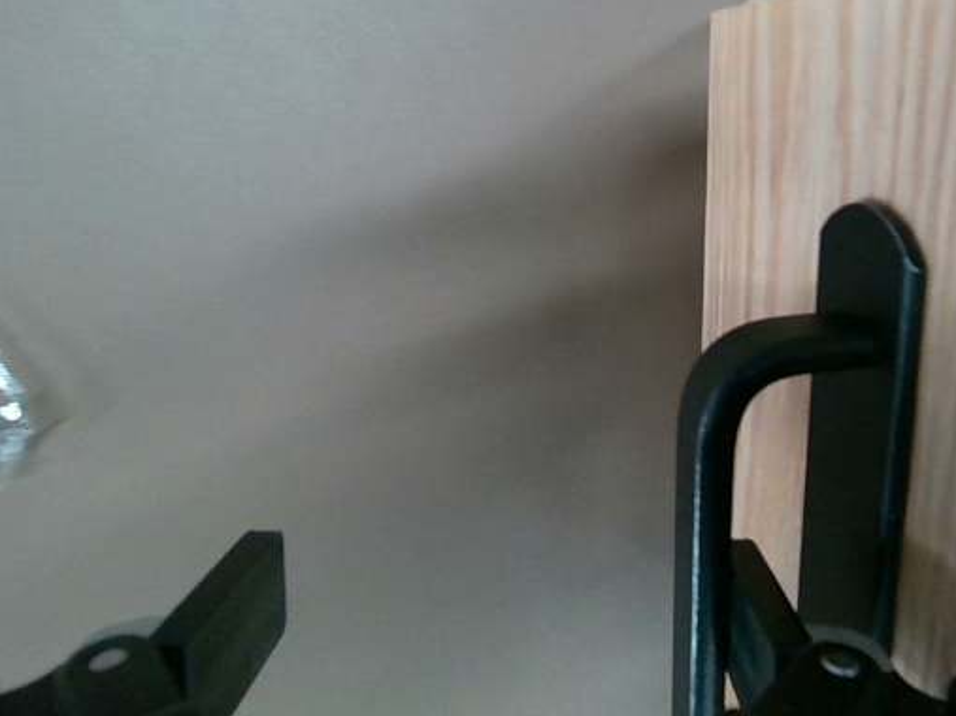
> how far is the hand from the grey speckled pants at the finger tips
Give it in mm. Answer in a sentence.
I can't tell, because I don't see any grey speckled pants.
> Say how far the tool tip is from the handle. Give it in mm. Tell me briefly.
Distance from the fingertips to the handle: 48 millimetres.
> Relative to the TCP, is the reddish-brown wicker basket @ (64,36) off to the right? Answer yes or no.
I can't find the reddish-brown wicker basket in this picture.
